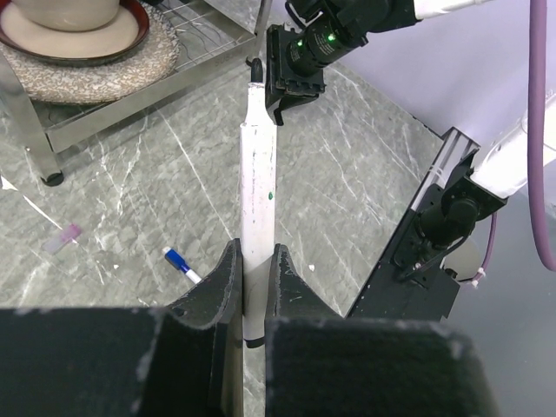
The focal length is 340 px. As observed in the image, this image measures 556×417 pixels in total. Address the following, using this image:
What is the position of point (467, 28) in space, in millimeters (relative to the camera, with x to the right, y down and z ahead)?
(336, -321, 592)

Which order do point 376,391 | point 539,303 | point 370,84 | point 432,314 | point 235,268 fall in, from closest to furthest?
1. point 376,391
2. point 235,268
3. point 432,314
4. point 539,303
5. point 370,84

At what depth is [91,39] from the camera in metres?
0.459

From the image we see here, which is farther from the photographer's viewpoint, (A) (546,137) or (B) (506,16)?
(B) (506,16)

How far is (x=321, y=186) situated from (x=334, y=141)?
104 mm

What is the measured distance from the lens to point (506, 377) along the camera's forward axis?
0.467 m

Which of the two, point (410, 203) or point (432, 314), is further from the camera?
point (410, 203)

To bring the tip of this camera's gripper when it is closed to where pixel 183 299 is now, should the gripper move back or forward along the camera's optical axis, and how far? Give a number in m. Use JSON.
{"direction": "back", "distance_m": 0.064}

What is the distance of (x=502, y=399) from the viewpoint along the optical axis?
0.449 m

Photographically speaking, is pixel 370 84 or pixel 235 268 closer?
pixel 235 268

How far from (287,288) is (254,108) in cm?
5.6

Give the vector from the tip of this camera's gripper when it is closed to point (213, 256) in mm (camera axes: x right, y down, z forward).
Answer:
(-74, 40, 279)

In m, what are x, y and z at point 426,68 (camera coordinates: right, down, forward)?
(0.297, -0.284, 0.672)

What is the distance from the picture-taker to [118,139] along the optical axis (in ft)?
1.529

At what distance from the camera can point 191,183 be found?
18.40 inches

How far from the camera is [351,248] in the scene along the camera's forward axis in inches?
19.54

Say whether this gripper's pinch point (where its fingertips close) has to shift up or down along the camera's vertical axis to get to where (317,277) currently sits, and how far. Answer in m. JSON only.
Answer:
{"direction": "down", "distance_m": 0.072}

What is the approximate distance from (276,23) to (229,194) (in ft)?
1.467

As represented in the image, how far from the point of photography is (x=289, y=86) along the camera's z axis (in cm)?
48.2

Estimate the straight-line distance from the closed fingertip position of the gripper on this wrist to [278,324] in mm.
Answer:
116

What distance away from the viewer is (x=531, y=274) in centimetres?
58.0

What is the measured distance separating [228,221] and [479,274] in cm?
40.6

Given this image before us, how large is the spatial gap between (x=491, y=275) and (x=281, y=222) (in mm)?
362

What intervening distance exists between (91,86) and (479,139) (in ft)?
2.356

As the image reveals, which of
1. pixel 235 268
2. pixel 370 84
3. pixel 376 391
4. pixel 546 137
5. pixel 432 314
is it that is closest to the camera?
pixel 376 391

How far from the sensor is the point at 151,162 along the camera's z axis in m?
0.464

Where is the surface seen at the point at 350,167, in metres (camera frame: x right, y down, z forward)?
(0.124, -0.073, 0.574)
